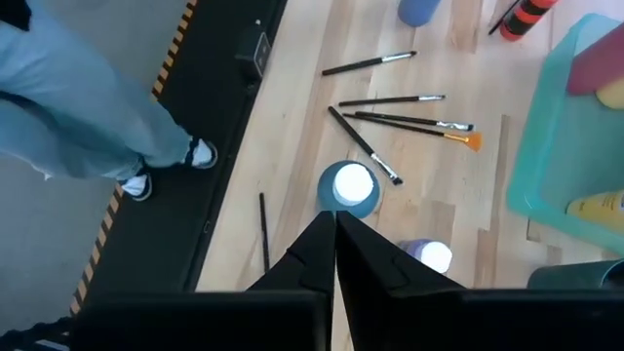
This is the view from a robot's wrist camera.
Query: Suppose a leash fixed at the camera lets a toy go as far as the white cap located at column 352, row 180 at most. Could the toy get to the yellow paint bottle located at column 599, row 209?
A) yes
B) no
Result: B)
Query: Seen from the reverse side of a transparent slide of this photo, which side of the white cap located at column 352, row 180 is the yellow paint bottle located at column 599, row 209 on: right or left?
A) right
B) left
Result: B)
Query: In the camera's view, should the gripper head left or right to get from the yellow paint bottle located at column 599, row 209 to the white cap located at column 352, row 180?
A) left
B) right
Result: A)
